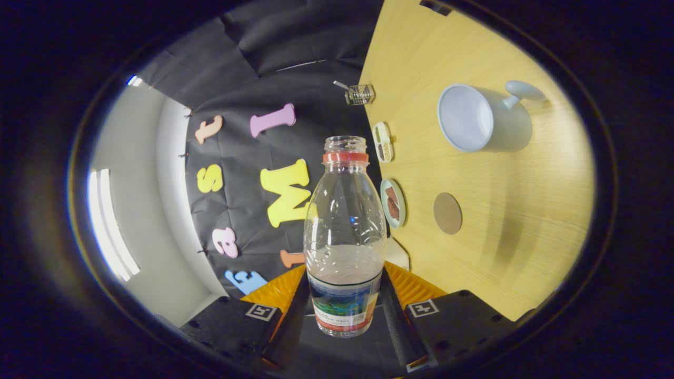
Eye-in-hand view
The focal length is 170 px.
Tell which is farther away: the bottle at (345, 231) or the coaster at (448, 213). The coaster
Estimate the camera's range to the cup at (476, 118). 10.2 cm
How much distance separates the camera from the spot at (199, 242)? 95.8 cm
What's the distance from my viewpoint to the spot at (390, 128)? 56.7 cm
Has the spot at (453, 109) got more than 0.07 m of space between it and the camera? Yep
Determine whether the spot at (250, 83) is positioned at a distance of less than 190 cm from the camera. Yep
